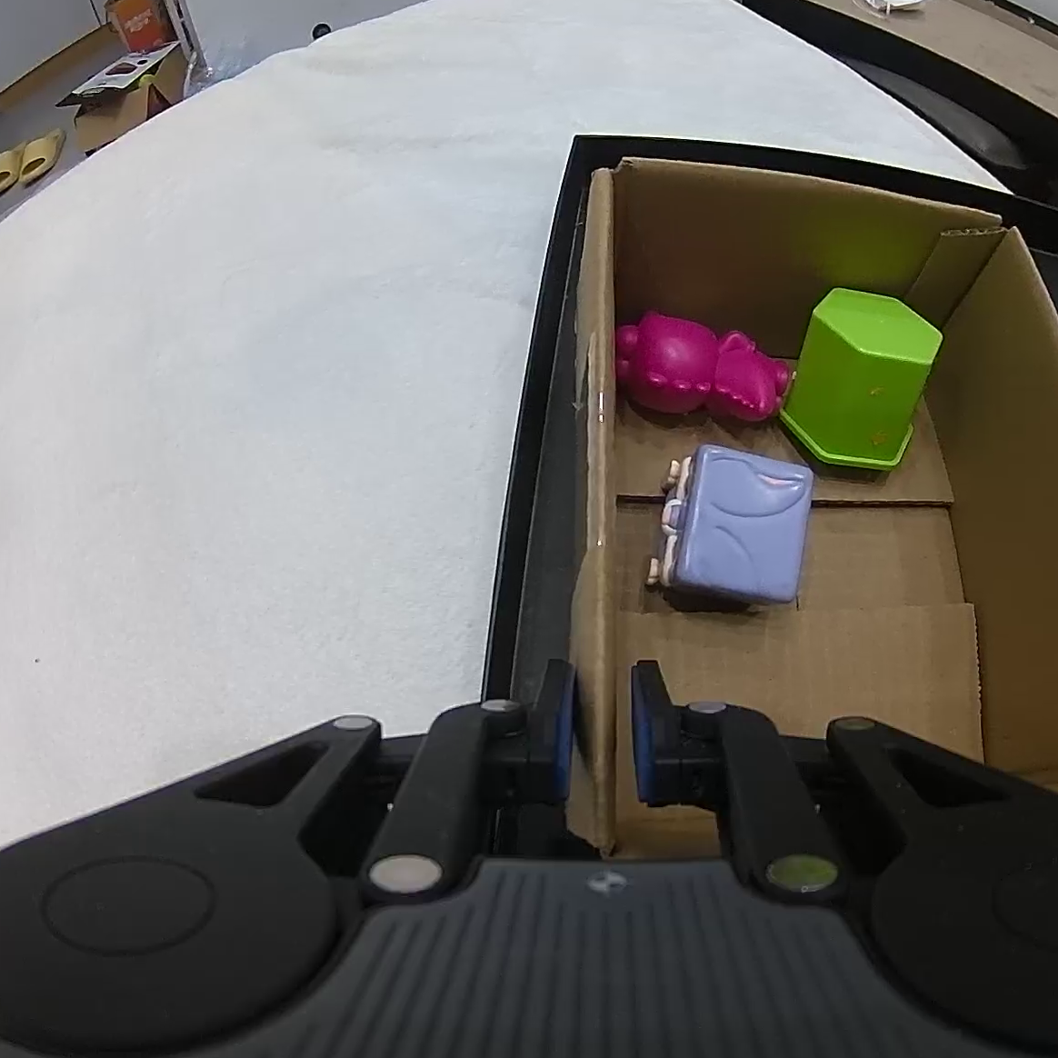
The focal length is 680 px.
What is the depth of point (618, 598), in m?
0.235
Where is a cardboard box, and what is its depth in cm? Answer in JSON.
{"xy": [967, 607], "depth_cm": 22.9}
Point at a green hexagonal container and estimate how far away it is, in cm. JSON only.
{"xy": [866, 357], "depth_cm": 21.2}
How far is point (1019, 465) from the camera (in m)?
0.200
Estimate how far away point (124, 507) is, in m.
0.259
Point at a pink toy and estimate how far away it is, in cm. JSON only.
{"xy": [674, 365], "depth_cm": 23.7}
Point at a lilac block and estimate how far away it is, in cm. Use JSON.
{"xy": [735, 513], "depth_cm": 20.3}
